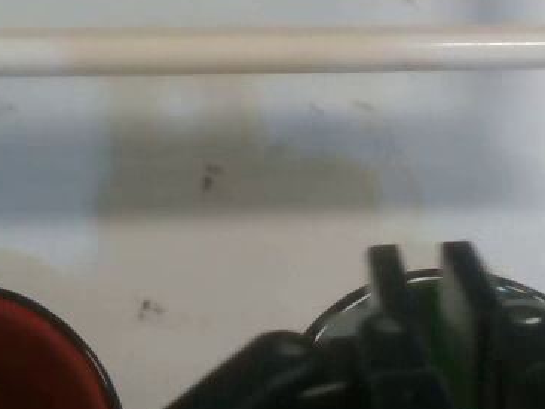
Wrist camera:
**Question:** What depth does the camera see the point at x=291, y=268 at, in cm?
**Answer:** roughly 42.0 centimetres

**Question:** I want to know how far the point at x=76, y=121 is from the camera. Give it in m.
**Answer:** roughly 0.444 metres

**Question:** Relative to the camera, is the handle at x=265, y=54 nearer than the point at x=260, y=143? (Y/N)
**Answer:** Y

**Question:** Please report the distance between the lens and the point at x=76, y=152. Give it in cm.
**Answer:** roughly 43.7 centimetres

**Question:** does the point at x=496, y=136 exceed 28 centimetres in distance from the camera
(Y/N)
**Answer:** Y

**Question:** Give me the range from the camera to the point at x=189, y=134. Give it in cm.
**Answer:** roughly 44.7 centimetres

